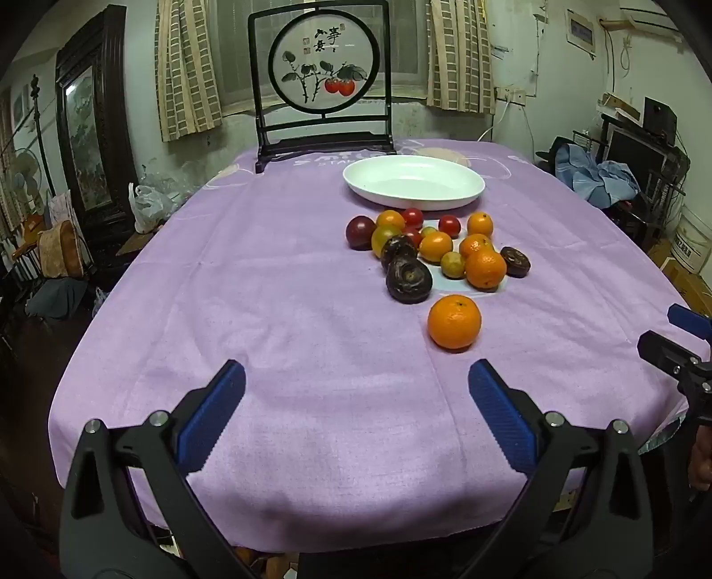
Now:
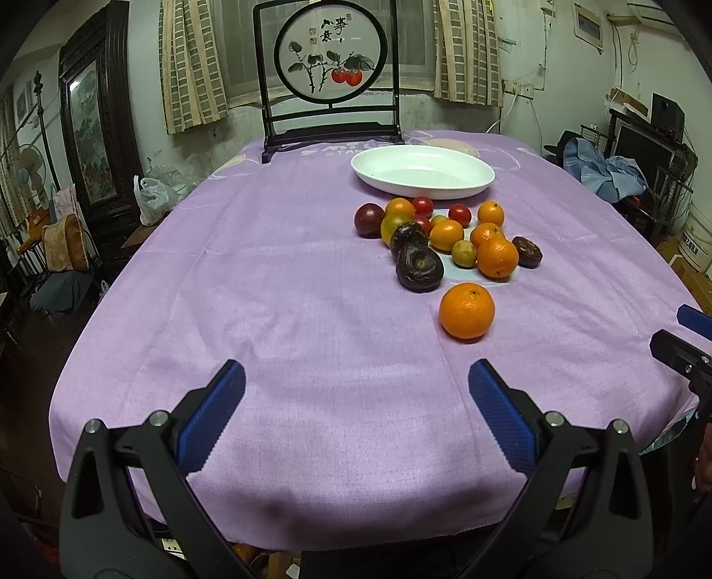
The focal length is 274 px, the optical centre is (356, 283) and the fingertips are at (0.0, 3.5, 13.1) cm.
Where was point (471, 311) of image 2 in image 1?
[458, 322]
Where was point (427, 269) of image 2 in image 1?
[416, 281]
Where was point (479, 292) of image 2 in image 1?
[466, 304]
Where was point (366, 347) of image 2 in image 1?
[355, 357]
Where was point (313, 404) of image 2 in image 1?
[305, 412]
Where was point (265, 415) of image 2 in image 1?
[260, 423]
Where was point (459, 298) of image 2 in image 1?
[446, 310]
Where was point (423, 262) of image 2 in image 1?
[412, 275]
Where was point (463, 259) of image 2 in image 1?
[451, 270]
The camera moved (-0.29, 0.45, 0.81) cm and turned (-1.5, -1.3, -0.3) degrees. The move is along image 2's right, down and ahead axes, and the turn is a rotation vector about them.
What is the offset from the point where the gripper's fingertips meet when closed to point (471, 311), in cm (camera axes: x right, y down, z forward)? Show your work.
In image 1: (458, 322)
Lens distortion: small
With the camera's turn undone = (458, 322) rotated by (1.5, 1.3, 0.3) degrees = (465, 316)
Shift in x = 465 − 471 = -6 px, too small to triangulate
Depth ≈ 18.9 cm
Right of the camera ≈ 8.5 cm
Down from the camera ≈ 2.1 cm
Offset = (right, down, depth) − fingertips = (8.5, 2.1, 18.9) − (0.0, 3.5, 13.1) = (8.5, -1.4, 5.8) cm
If I closed now, would that point be between the fingertips? no
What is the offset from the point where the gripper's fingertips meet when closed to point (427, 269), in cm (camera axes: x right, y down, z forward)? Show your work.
In image 1: (416, 281)
Lens distortion: small
With the camera's turn undone = (416, 281) rotated by (1.5, 1.3, 0.3) degrees = (423, 274)
Shift in y = 274 − 269 = 5 px, too small to triangulate
Depth ≈ 24.4 cm
Right of the camera ≈ 6.6 cm
Down from the camera ≈ -1.3 cm
Offset = (right, down, depth) − fingertips = (6.6, -1.3, 24.4) − (0.0, 3.5, 13.1) = (6.6, -4.8, 11.3) cm
If I closed now, would that point be between the fingertips? no
